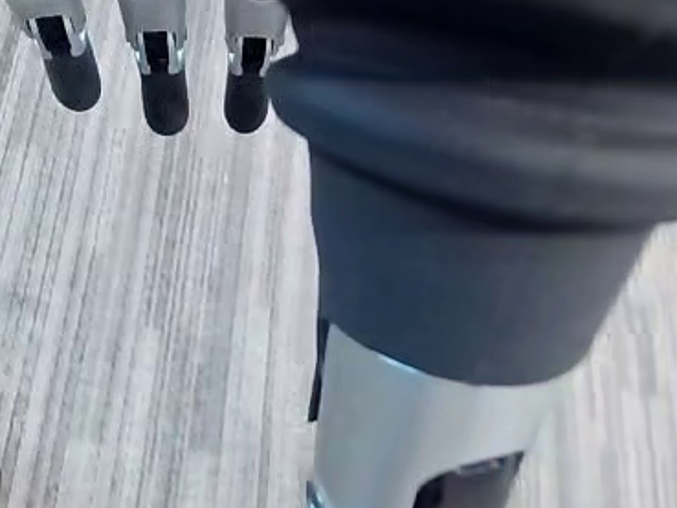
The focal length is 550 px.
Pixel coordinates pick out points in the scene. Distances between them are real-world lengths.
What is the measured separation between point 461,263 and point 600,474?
893 mm

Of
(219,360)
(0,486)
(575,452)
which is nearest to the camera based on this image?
(0,486)

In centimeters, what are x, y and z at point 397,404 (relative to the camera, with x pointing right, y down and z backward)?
(0.7, 2.0, -7.7)

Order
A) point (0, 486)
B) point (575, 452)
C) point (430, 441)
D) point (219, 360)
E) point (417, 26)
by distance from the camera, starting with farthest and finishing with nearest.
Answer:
point (575, 452)
point (219, 360)
point (0, 486)
point (430, 441)
point (417, 26)

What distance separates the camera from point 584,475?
0.814 m

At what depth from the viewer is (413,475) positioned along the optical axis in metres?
0.086

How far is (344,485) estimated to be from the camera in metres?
0.092

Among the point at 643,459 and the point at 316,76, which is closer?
the point at 316,76

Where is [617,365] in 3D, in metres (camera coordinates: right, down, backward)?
(0.415, 0.165, -0.920)

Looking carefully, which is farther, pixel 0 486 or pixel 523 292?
pixel 0 486

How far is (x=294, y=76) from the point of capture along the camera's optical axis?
0.070m

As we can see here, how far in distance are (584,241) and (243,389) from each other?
44.0cm

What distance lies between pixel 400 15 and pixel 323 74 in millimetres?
12

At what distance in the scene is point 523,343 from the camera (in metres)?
0.074

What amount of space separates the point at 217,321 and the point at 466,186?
0.428 m

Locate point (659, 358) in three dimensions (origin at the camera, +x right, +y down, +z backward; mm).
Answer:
(523, 168, -1013)

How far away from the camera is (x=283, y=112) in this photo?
74 mm

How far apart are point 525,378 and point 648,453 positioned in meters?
0.999

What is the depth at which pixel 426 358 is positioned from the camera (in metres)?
0.072

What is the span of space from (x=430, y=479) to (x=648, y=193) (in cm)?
4.9

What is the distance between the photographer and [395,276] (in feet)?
0.227

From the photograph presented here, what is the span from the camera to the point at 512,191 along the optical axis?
6.4cm

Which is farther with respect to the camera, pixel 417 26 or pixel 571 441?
pixel 571 441
